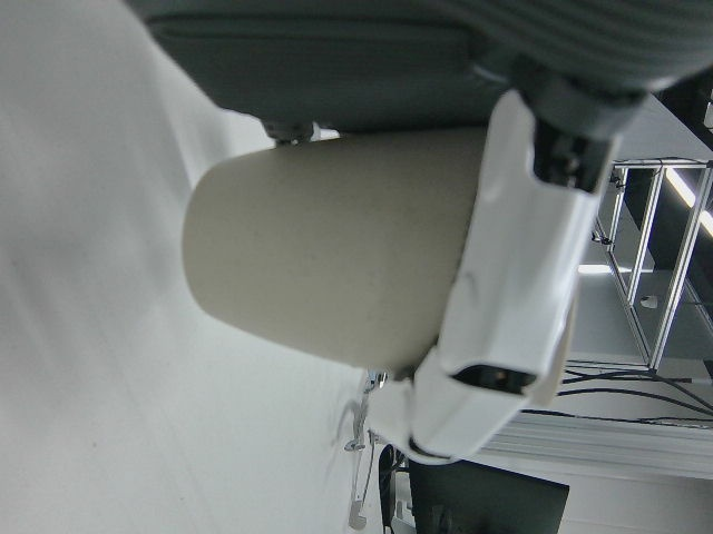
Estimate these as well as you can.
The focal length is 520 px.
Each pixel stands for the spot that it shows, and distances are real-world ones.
distance the spot at (216,455) and the spot at (80,69)
22.1 cm
Distance of the spot at (301,31) from the lens?
7.4 cm
Let me know the depth of the spot at (80,69).
19.1 cm
